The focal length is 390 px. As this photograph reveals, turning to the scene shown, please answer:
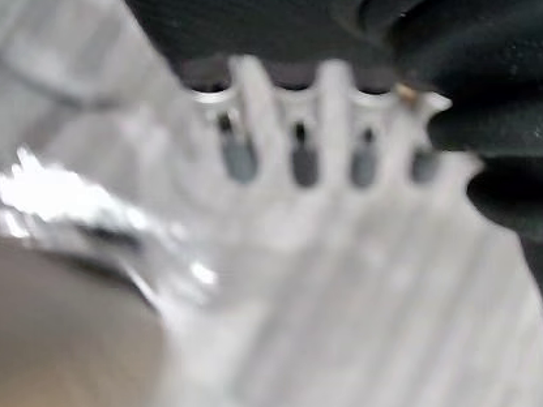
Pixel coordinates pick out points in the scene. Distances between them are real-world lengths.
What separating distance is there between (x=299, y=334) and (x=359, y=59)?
588 millimetres

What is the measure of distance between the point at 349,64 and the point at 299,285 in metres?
0.556

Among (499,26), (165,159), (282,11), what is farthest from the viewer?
(165,159)

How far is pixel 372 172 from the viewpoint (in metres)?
0.173

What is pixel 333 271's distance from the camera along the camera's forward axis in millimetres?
635

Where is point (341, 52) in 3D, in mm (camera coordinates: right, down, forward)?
(15, -32, 90)

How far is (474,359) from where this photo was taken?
66.8cm

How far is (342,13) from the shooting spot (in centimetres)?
7.0

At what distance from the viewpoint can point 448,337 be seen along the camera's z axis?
2.167 ft

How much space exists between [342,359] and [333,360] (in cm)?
1.6

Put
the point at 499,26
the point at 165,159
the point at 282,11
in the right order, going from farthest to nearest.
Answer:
the point at 165,159 → the point at 282,11 → the point at 499,26

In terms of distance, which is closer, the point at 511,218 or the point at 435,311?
the point at 511,218

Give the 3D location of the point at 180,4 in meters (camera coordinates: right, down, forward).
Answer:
(-0.016, -0.037, 0.083)

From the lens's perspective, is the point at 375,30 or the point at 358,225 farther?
the point at 358,225

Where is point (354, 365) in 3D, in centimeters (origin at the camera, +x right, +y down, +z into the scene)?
(14.1, 27.7, 63.5)

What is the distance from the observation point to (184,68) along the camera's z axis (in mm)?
105

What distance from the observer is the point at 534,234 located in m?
0.061

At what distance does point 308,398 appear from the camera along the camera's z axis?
623mm

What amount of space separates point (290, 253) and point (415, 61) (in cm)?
57.3

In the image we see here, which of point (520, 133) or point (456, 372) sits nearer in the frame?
point (520, 133)

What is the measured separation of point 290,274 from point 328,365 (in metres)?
0.171

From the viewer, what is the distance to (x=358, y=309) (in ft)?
2.096
